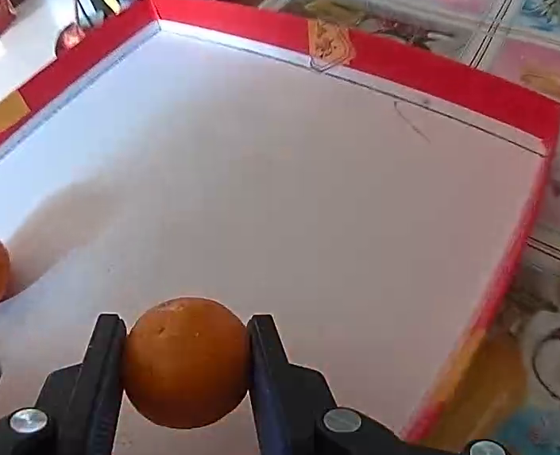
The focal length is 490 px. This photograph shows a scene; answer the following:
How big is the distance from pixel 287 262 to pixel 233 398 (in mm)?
79

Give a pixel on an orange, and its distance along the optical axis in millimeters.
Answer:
(187, 364), 101 millimeters

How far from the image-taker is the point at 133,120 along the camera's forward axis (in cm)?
24.5

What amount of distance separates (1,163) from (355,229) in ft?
0.651

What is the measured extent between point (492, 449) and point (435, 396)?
4.8cm

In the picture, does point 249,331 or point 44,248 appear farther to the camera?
point 44,248

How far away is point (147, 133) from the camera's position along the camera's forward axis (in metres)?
0.236

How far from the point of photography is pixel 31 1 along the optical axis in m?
2.895

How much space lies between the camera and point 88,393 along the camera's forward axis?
8.4 centimetres

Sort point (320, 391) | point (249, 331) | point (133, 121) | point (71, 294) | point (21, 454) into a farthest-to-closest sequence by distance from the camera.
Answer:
point (133, 121) → point (71, 294) → point (249, 331) → point (320, 391) → point (21, 454)

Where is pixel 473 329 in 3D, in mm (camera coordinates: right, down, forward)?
(57, 29, 133)

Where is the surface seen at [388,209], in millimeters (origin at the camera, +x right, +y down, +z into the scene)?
(42, -7, 189)

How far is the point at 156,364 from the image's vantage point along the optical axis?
4.00 inches

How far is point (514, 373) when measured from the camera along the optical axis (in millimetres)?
144

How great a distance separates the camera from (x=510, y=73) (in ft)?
0.773

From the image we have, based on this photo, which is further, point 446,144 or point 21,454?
point 446,144

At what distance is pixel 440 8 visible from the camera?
28.7 centimetres

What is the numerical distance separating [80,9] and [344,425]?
2.358m
